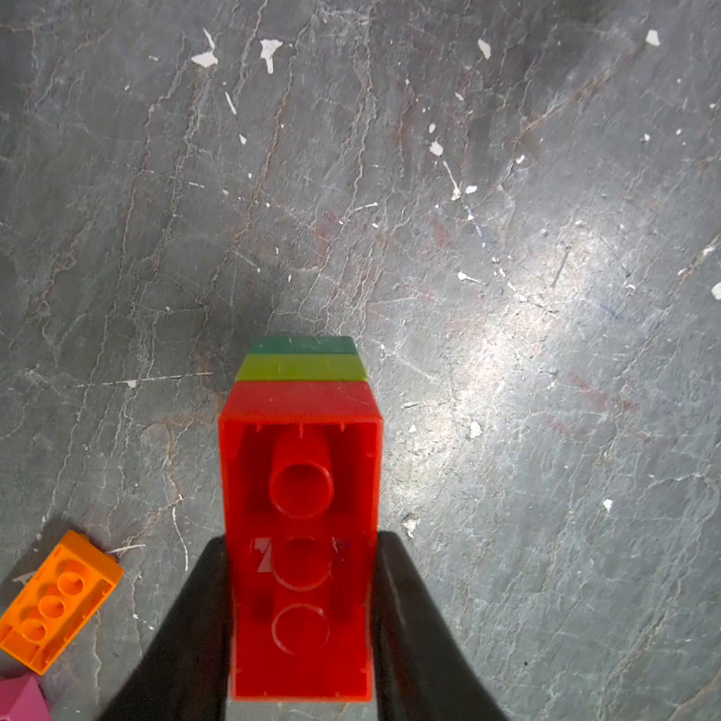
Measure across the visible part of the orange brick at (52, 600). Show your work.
True size: about 3.2 cm
Edges: (28, 582), (83, 624)
Size in the image = sqrt((83 - 28)^2 + (624 - 582)^2) = 69 px
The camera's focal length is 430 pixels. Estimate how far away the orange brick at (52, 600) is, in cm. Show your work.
Depth = focal length * true size / size in the image = 430 * 3.2 / 69 = 19.9 cm
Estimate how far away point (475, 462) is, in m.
0.188
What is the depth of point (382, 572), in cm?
7.4
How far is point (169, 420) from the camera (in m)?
0.188
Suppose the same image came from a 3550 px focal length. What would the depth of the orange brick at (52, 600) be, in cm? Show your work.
Depth = focal length * true size / size in the image = 3550 * 3.2 / 69 = 164.6 cm
